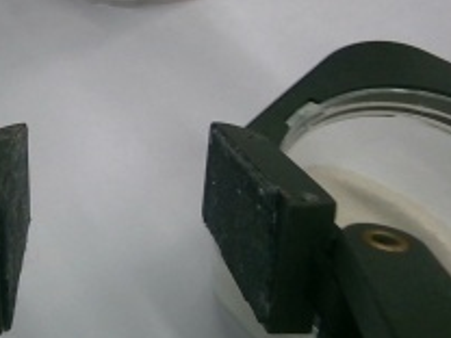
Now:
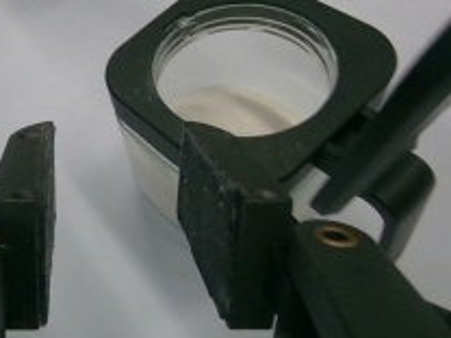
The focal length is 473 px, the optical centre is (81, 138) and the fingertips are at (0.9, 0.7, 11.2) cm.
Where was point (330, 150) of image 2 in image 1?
out of view
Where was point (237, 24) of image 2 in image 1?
[379, 112]
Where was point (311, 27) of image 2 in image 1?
out of view
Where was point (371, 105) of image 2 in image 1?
out of view
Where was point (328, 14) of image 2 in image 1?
out of view
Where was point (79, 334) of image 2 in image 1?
out of view
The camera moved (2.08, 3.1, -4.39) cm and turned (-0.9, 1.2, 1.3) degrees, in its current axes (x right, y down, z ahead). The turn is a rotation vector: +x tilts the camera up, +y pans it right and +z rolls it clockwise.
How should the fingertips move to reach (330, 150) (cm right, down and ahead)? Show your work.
In image 1: out of view, so can't triangulate
Estimated depth: about 13.1 cm
Right of the camera = (x - centre x) * depth / focal length = (330 - 81) * 13.1 / 473 = 6.9 cm
Down from the camera = (y - centre y) * depth / focal length = (150 - 138) * 13.1 / 473 = 0.3 cm
Offset = (right, down, depth) - fingertips = (6.9, 0.3, 13.1) - (0.9, 0.7, 11.2) = (6.0, -0.4, 1.9) cm
Between the fingers? no
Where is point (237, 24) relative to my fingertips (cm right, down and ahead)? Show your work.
In image 1: (379, 112)
Lens distortion: small
Corrected for the turn = (379, 112) rotated by (0.9, -1.2, -1.3) degrees = (365, 98)
Disparity in x = 365 - 237 = 128 px
Pixels from centre = 365 - 81 = 284 px
Depth = (focal length * move right - pixels from centre * move ahead) / disparity = (473 * 2.08 - 284 * (-4.39)) / 128 = (983.84 - (-1246.76)) / 128 = 2230.6 / 128 = 17.4 cm
Right of the camera = (x - centre x) * depth / focal length = (237 - 81) * 17.4 / 473 = 5.7 cm
Down from the camera = (y - centre y) * depth / focal length = (24 - 138) * 17.4 / 473 = -4.2 cm
Offset = (right, down, depth) - fingertips = (5.7, -4.2, 17.4) - (0.9, 0.7, 11.2) = (4.8, -4.9, 6.2) cm
Between the fingers? no
